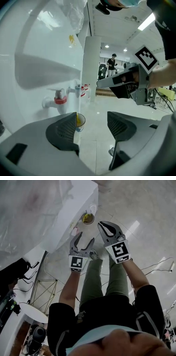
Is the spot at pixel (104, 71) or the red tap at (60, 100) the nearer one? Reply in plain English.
The closer one is the red tap at (60, 100).
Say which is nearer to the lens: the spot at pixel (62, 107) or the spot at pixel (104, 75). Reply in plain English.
The spot at pixel (62, 107), I think.
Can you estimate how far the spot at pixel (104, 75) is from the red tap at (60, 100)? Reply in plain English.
roughly 3199 mm
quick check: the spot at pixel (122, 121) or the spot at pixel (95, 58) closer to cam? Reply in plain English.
The spot at pixel (122, 121) is closer.
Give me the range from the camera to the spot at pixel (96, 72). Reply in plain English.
I'd say 1328 mm.
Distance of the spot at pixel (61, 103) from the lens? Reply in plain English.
Approximately 95 mm.
